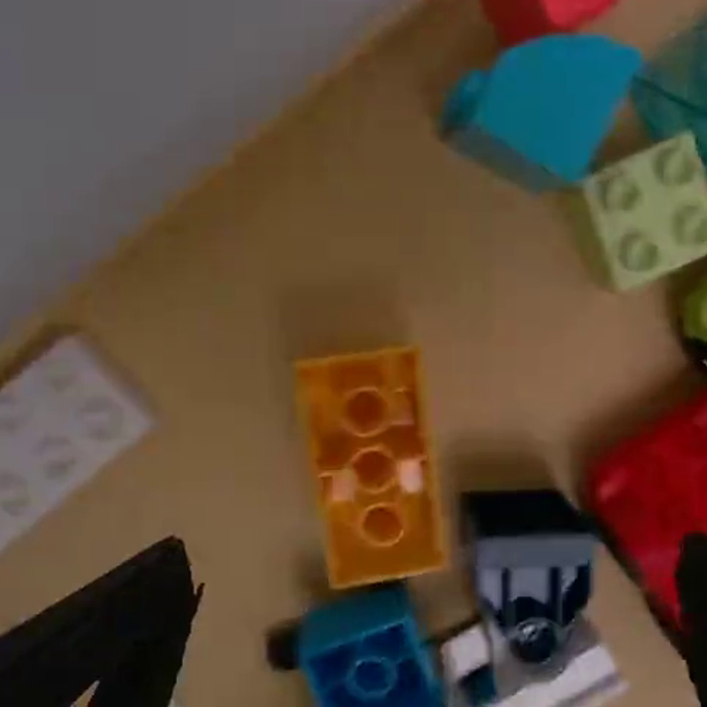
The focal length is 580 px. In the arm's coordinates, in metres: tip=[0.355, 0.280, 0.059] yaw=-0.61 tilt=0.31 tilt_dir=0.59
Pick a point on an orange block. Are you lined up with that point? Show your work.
Orange block: pixel (374, 464)
Spot straight below the gripper: (412, 454)
Gap right in the image ~ -0.010 m
Gap up in the image ~ -0.003 m
Image right, in the arm's axes = (cos(yaw), sin(yaw)) = (cos(-0.61), sin(-0.61)) = (0.820, -0.573)
Image up, in the arm's axes = (-sin(yaw), cos(yaw)) = (0.573, 0.820)
Move = gap right * image right + gap up * image up = -0.010 * (0.820, -0.573) + (-0.003) * (0.573, 0.820) = (-0.010, 0.003) m
New position = tip + move = (0.355, 0.280) + (-0.010, 0.003) = (0.345, 0.283) m
Length of the move = sqrt((-0.010)**2 + 0.003**2) = 0.010 m
Lined up (within 0.02 m)? 0.010 < 0.02, so yes
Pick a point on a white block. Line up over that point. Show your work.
White block: pixel (40, 444)
Spot straight below the gripper: (412, 454)
Gap right in the image ~ -0.100 m
Gap up in the image ~ 0.002 m
Image right, in the arm's axes = (cos(yaw), sin(yaw)) = (cos(-0.61), sin(-0.61)) = (0.820, -0.573)
Image up, in the arm's axes = (-sin(yaw), cos(yaw)) = (0.573, 0.820)
Move = gap right * image right + gap up * image up = -0.100 * (0.820, -0.573) + 0.002 * (0.573, 0.820) = (-0.081, 0.059) m
New position = tip + move = (0.355, 0.280) + (-0.081, 0.059) = (0.274, 0.339) m
Length of the move = sqrt((-0.081)**2 + 0.059**2) = 0.100 m
Lined up already (within 0.02 m)? 0.100 >= 0.02, so no
